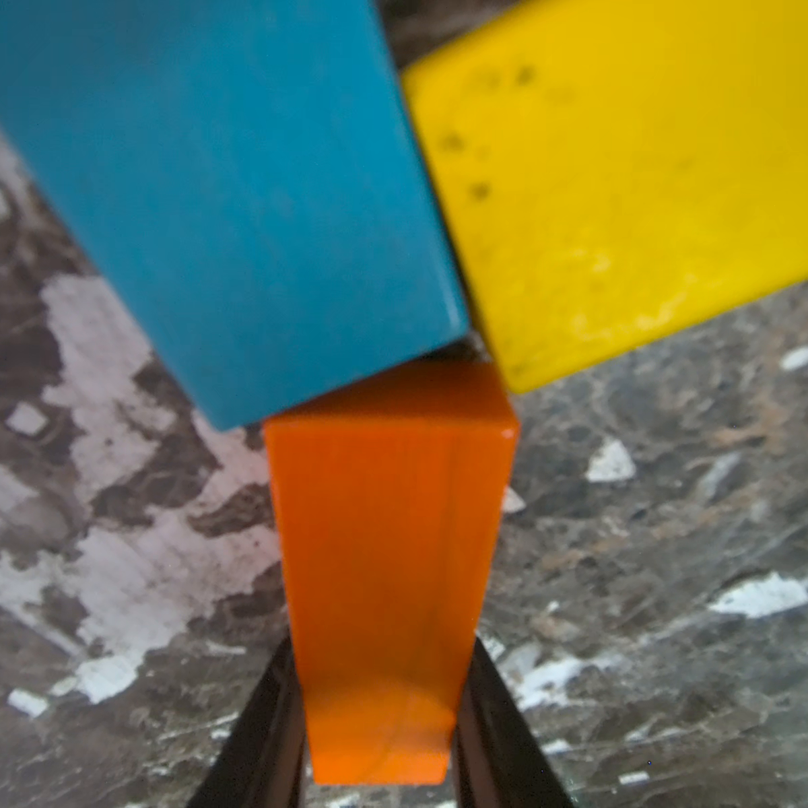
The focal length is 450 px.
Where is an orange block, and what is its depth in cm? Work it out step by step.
Position in the image: (390, 559)
Edges: (285, 591), (490, 564)
Size in pixels = √((490 − 285)² + (591 − 564)²) = 207 px
Physical size ≈ 2.9 cm
Depth = focal length × physical size ÷ size in pixels = 450 × 2.9 ÷ 207 = 6.3 cm
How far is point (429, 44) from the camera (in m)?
0.045
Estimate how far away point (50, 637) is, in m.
0.091
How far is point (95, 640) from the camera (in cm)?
9.2
